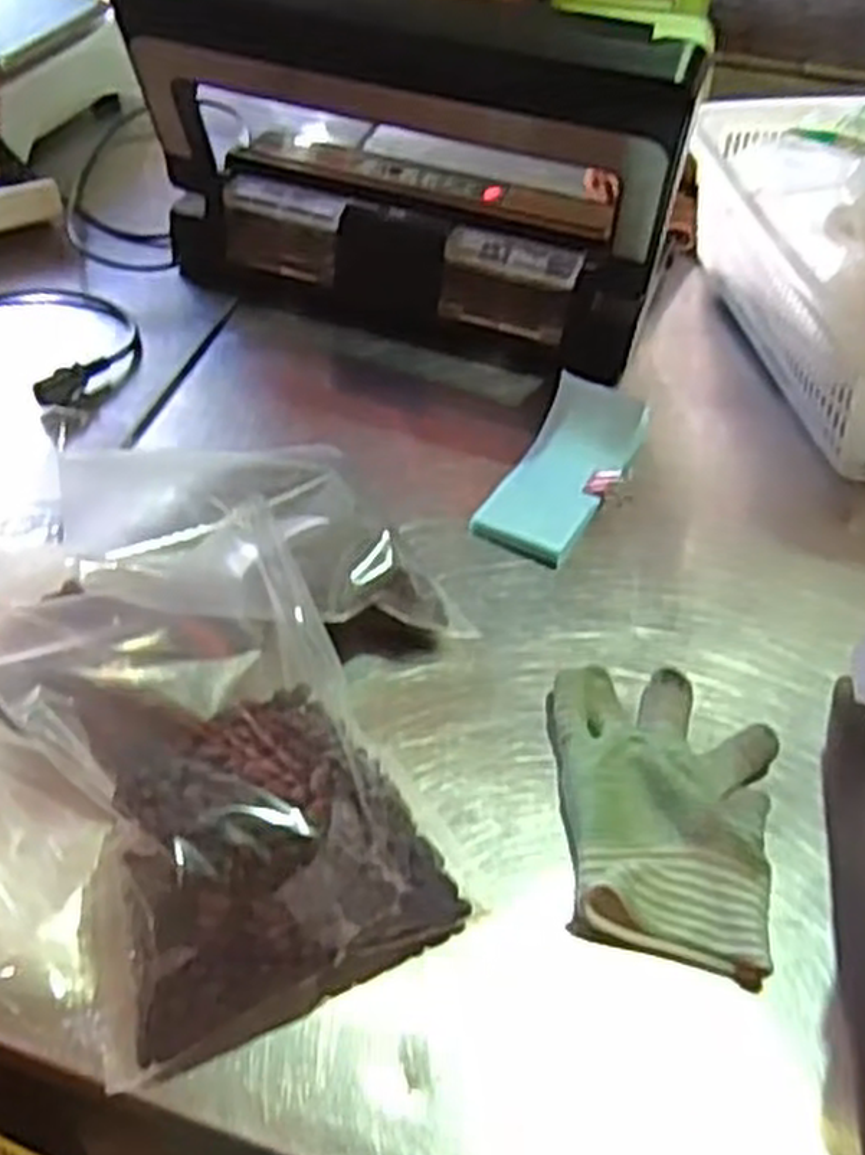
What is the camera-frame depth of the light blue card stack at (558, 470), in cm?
71.2
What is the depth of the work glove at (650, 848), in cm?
54.2
